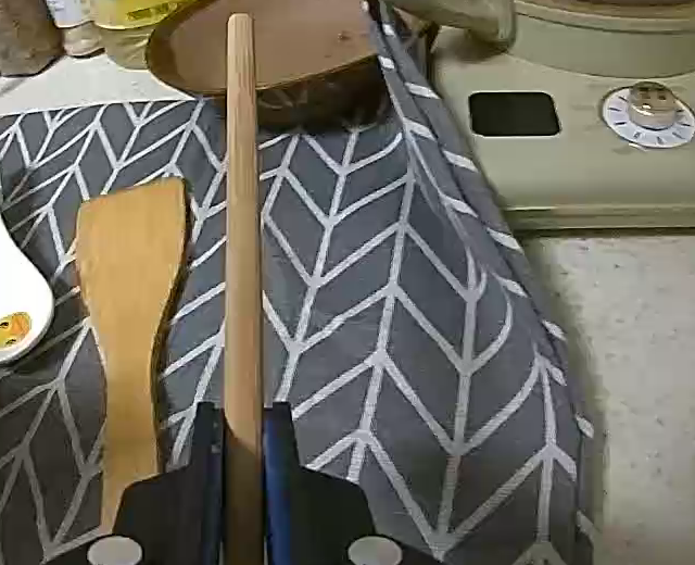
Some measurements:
Who's closer to the camera, the spot at x=218, y=453 or the spot at x=490, y=412?
1: the spot at x=490, y=412
2: the spot at x=218, y=453
2
Which is the closer of the two, the spot at x=611, y=511 or the spot at x=395, y=87?
1: the spot at x=611, y=511
2: the spot at x=395, y=87
1
Check the photo: how much farther is the spot at x=214, y=112 than the spot at x=139, y=304?
1: 7.8 cm
2: 11.1 cm
1
Along the viewing direction, how far away is the spot at x=497, y=394?
1: 10.1 cm
2: 19.9 cm
2
